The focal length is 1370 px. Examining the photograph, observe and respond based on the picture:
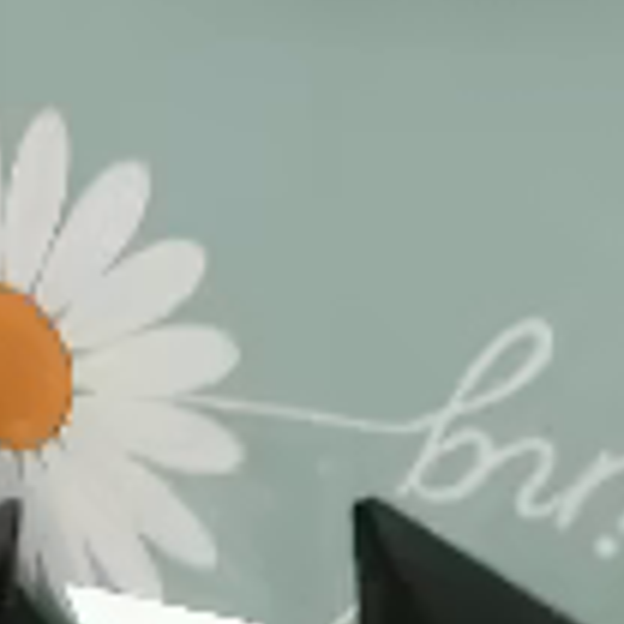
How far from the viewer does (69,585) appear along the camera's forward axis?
31.5 cm

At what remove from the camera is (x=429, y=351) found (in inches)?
10.18

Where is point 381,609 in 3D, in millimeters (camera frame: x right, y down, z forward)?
(9, 39, 182)

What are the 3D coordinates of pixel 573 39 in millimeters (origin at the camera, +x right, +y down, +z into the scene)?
(43, -46, 233)

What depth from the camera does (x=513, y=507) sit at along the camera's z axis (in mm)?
260

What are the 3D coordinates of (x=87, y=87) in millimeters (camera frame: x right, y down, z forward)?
(-46, -46, 277)

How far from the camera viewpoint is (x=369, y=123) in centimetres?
25.2

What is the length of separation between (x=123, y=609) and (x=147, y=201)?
0.096 metres

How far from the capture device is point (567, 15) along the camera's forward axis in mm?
232

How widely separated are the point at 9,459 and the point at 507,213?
13.5cm

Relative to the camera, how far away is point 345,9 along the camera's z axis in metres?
0.248

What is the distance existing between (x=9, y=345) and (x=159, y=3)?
0.283 feet

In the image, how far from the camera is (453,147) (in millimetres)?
246

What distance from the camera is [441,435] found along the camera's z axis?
0.262 m

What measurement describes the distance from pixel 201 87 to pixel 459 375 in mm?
74

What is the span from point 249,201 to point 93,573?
0.099 m

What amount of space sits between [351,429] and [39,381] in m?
0.075

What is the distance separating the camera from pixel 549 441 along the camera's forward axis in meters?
0.253
